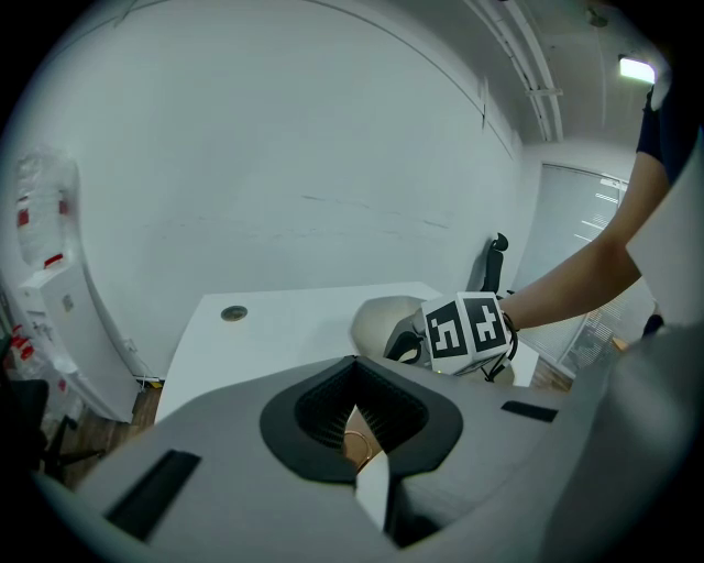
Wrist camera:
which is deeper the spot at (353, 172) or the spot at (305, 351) the spot at (353, 172)
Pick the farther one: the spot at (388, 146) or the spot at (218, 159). the spot at (388, 146)
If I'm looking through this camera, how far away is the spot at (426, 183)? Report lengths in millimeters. 903 millimetres
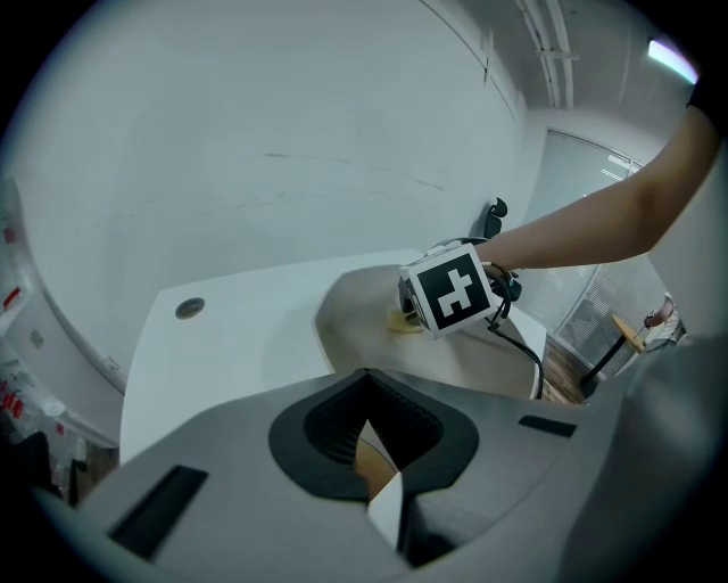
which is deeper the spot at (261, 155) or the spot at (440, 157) the spot at (440, 157)
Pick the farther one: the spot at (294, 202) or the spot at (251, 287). the spot at (294, 202)
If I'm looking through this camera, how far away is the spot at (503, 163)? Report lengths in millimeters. 1365 millimetres
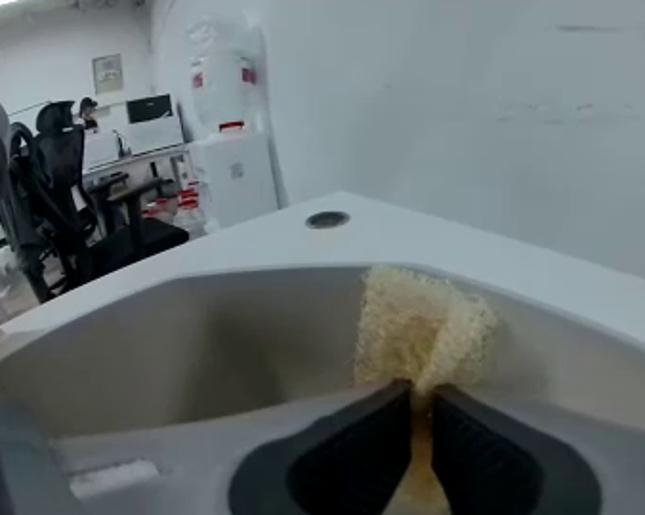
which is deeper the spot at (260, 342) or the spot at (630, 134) the spot at (630, 134)
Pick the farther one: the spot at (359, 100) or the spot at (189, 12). the spot at (189, 12)
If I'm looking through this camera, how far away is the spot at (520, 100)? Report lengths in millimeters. 399 millimetres
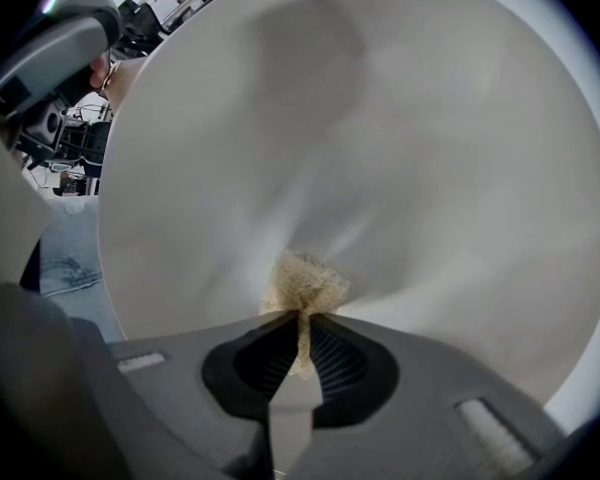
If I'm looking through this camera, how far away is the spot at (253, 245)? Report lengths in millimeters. 109 millimetres
